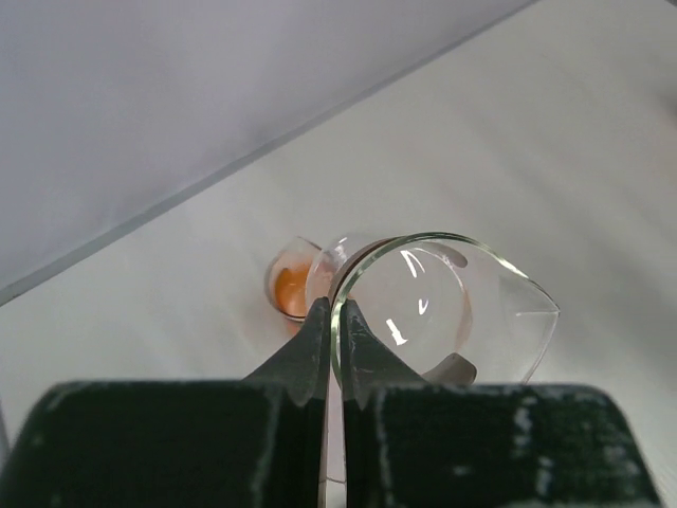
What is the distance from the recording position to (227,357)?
490 mm

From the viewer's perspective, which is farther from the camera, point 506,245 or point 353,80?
point 353,80

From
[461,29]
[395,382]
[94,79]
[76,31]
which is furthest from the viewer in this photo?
[461,29]

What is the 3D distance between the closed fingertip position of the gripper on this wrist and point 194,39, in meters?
0.377

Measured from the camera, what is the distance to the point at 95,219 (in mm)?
536

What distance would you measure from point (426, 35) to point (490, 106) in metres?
0.135

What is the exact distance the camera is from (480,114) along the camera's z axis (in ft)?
1.923

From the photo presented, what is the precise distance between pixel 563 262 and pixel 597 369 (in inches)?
4.97

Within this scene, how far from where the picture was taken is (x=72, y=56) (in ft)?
1.183

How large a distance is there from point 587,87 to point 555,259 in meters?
0.278

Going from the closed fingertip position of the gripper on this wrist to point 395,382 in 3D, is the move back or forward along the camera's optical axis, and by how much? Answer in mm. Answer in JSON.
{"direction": "back", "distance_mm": 73}

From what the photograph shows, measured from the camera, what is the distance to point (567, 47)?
616mm

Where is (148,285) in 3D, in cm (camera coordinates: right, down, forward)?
(-25.1, 3.6, 53.3)

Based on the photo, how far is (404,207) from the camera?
1.780ft

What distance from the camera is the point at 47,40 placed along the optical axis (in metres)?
0.341

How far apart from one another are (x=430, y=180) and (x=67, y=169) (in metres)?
0.433

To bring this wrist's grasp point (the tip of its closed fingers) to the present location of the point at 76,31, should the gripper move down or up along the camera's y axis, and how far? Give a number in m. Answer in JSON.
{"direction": "up", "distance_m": 0.209}

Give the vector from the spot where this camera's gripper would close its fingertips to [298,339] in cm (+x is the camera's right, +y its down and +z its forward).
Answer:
(-0.9, 0.3, -4.6)

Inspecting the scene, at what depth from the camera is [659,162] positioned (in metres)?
0.533

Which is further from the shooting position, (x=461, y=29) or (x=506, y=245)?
(x=461, y=29)

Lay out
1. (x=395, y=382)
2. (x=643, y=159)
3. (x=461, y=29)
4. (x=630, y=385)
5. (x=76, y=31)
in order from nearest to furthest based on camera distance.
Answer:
(x=395, y=382) < (x=76, y=31) < (x=630, y=385) < (x=643, y=159) < (x=461, y=29)

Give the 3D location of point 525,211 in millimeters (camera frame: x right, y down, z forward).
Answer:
(234, -59, 525)

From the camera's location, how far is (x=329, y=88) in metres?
0.567

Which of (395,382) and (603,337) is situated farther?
(603,337)

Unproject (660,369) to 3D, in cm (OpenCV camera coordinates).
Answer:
(34.5, 12.2, 44.3)

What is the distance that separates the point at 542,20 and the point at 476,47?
115 millimetres

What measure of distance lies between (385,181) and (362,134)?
8.4cm
